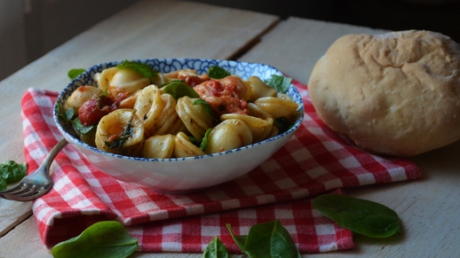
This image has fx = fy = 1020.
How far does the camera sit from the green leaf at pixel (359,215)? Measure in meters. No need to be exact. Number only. 0.80
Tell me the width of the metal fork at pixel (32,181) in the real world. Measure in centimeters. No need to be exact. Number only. 2
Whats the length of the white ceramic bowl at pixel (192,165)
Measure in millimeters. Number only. 178
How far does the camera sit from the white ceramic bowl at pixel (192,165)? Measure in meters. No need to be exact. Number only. 0.78
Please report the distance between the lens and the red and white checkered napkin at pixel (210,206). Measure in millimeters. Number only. 805
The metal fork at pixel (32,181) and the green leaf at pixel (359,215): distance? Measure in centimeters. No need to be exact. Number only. 27
